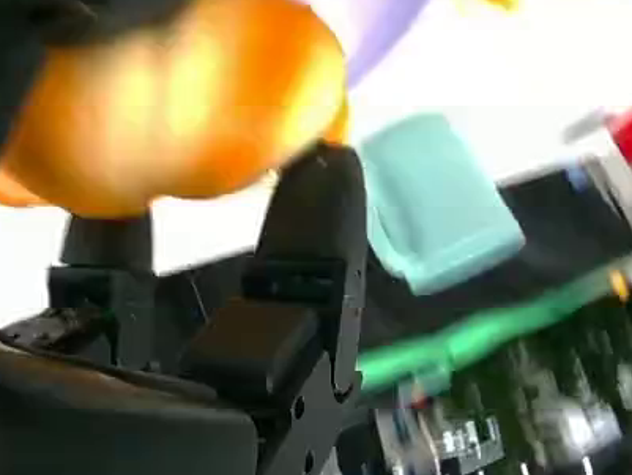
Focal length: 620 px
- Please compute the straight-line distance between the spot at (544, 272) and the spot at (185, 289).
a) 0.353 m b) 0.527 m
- b
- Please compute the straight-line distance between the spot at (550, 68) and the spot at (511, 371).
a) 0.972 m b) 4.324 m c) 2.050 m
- b
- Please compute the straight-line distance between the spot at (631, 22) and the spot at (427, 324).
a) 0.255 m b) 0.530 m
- b
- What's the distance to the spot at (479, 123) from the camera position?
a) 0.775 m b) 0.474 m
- b
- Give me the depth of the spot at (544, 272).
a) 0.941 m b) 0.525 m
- a
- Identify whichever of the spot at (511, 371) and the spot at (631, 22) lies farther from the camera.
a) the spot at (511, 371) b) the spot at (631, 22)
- a
